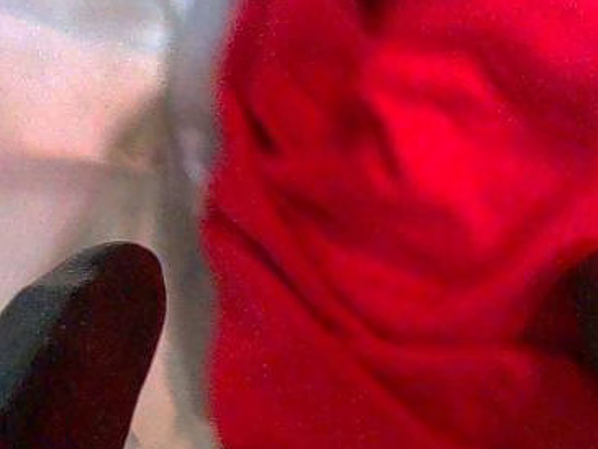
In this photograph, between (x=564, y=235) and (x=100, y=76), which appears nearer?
(x=564, y=235)

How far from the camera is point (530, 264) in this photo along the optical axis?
10.0 centimetres

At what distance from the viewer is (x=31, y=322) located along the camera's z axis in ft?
0.238

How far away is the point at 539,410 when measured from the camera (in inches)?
3.96

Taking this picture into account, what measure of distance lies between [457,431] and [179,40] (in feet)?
0.317

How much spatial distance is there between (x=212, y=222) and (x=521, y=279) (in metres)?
0.051

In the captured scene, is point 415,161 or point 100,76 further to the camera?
point 100,76

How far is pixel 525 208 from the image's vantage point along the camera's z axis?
0.100m

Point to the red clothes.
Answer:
[446,141]

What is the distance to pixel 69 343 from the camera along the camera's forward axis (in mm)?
73

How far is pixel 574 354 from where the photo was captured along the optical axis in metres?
0.102

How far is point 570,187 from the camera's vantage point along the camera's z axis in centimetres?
9.8

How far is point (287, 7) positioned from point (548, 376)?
0.226 ft

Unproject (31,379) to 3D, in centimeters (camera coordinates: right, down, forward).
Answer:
(-2.6, 1.5, 6.5)

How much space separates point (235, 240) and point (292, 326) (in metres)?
0.017

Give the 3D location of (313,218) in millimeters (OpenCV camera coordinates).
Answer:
(2, -1, 108)

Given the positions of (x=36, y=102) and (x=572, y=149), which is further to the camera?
(x=36, y=102)

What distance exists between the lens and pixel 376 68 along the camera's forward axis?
0.098 metres
